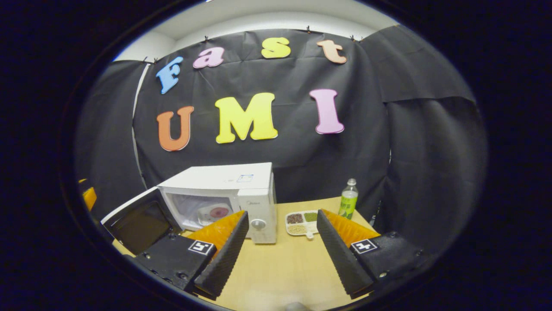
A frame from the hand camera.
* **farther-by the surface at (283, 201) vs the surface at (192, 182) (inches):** 16
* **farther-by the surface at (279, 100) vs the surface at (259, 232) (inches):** 14
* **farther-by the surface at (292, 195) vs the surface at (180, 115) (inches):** 9
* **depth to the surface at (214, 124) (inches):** 27
